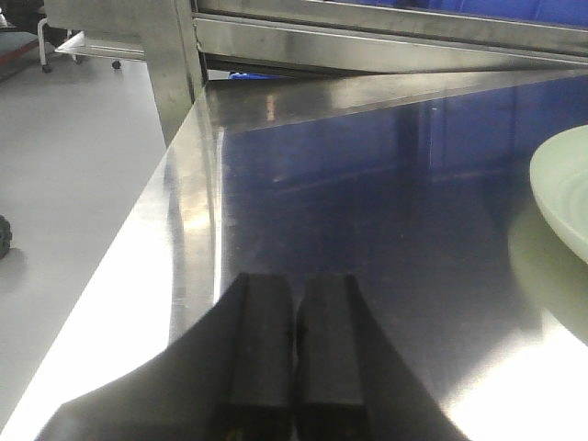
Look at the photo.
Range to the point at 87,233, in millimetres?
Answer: I'd say 1754 mm.
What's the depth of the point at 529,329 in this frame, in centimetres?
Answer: Depth: 23.4 cm.
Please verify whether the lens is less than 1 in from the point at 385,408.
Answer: No
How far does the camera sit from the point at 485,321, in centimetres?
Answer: Roughly 23.8 cm from the viewpoint.
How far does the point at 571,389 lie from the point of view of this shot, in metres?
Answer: I'd say 0.200 m.
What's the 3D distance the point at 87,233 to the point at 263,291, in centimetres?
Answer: Estimated: 181.9 cm.
